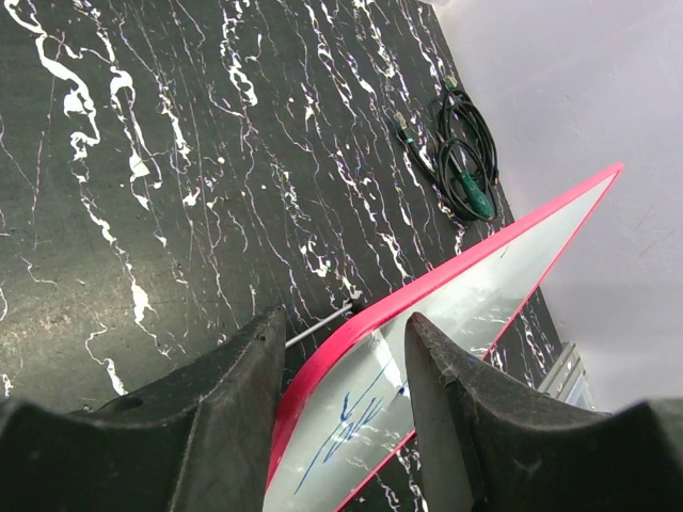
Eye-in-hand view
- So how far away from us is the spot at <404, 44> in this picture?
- 0.748 m, roughly.
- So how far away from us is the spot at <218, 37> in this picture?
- 0.468 m, roughly.
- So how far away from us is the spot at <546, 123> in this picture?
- 0.834 m, roughly.
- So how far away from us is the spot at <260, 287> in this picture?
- 0.424 m, roughly.
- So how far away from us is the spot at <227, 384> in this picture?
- 0.086 m, roughly.
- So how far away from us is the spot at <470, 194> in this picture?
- 0.731 m, roughly.
